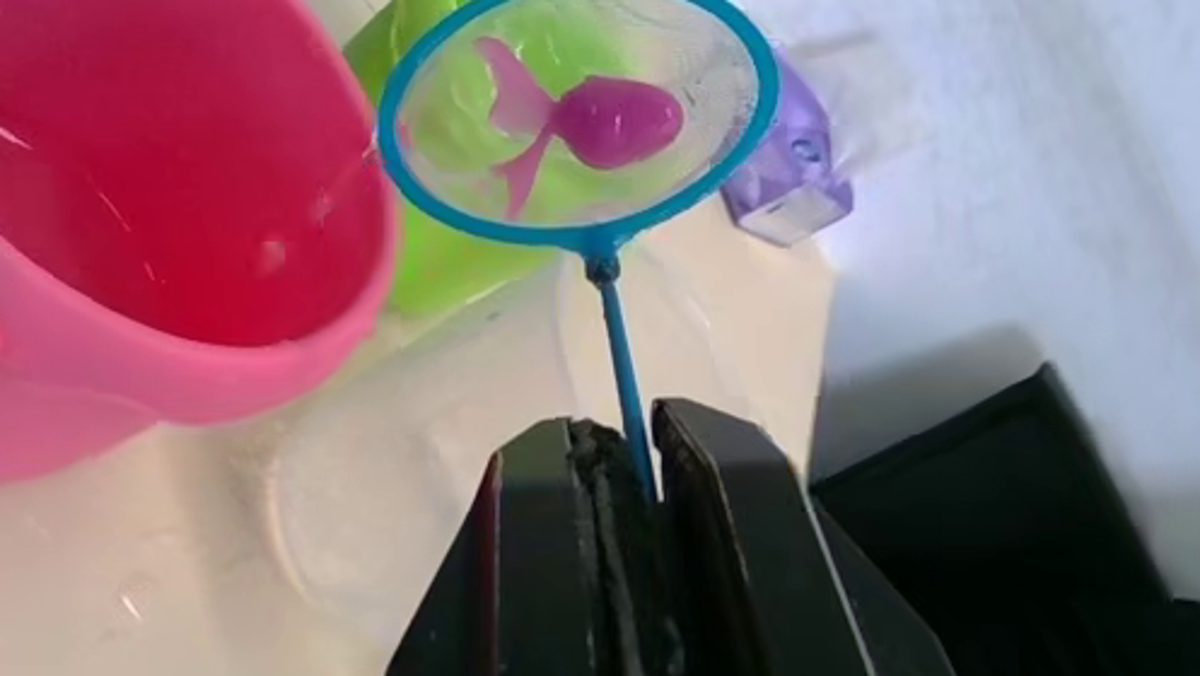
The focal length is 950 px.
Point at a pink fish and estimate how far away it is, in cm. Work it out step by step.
Position in the image: (616, 124)
Edges: (500, 128), (679, 103)
Span in pixels = √((679 - 500)² + (128 - 103)²) = 181 px
Real span ≈ 3.4 cm
Depth = focal length × real span / span in pixels = 950 × 3.4 / 181 = 17.8 cm
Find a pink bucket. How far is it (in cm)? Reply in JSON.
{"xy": [90, 213], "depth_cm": 23.7}
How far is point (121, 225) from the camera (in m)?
0.24
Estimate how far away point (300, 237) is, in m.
0.22
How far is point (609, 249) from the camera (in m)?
0.17
